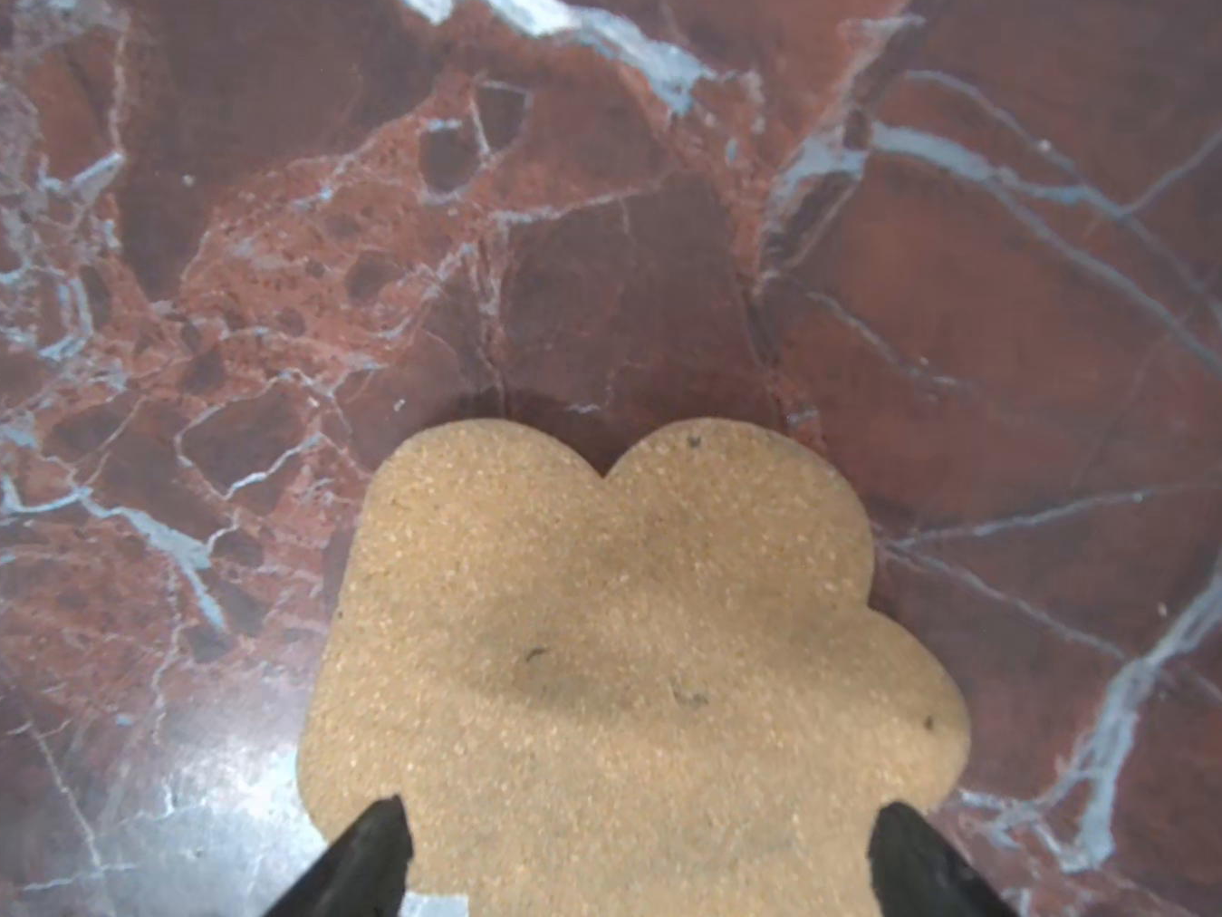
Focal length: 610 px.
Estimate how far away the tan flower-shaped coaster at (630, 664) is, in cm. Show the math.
Real size ≈ 12.5 cm
Edges: (306, 718), (967, 718)
Size in pixels = 967 − 306 = 661 px
Depth = focal length × real size ÷ size in pixels = 610 × 12.5 ÷ 661 = 11.5 cm
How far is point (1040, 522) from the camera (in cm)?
11.5
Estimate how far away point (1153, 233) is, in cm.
10.8
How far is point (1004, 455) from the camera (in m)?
0.11
